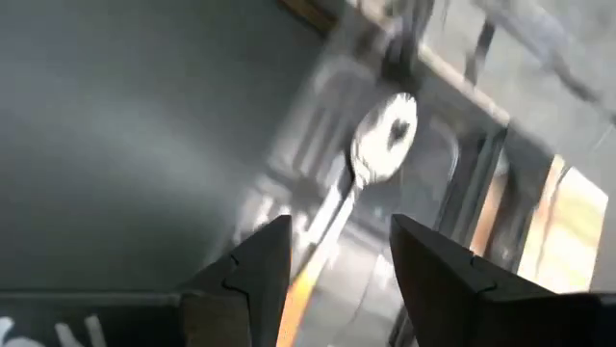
Prompt: Can you tell if the red-orange handle is more than 170 mm away from the camera? (yes/no)
Response: Yes

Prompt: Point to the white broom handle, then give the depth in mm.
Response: I can't tell, because I don't see any white broom handle.

Prompt: In this image, is point 127,209 over 83 mm away from the camera? (yes/no)
Response: Yes

